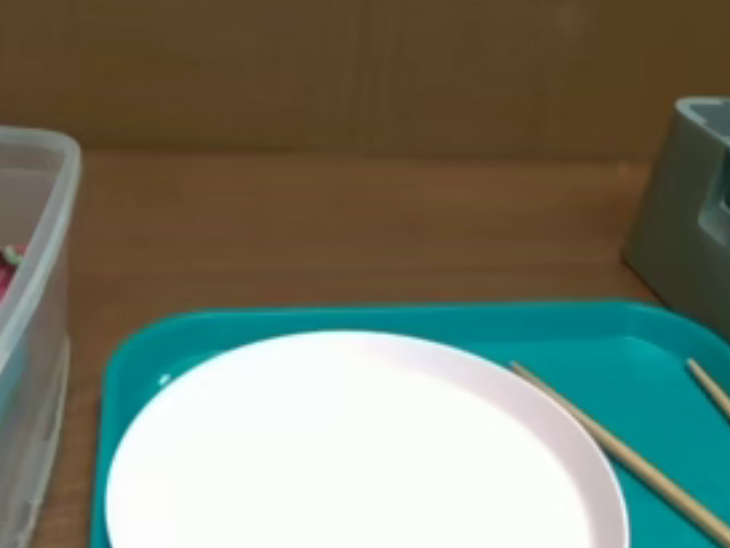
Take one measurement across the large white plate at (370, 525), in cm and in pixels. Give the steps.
True size ≈ 18.4 cm
Opposite edges: (108, 526), (627, 526)
Apparent size = 627 - 108 = 519 px
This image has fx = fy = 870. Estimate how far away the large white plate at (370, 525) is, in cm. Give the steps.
Depth = focal length × true size / apparent size = 870 × 18.4 / 519 = 30.8 cm
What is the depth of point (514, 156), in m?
0.675
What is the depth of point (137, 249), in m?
0.481
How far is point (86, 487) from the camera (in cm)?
32.7
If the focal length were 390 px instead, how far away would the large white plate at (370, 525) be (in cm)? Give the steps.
Depth = focal length × true size / apparent size = 390 × 18.4 / 519 = 13.8 cm
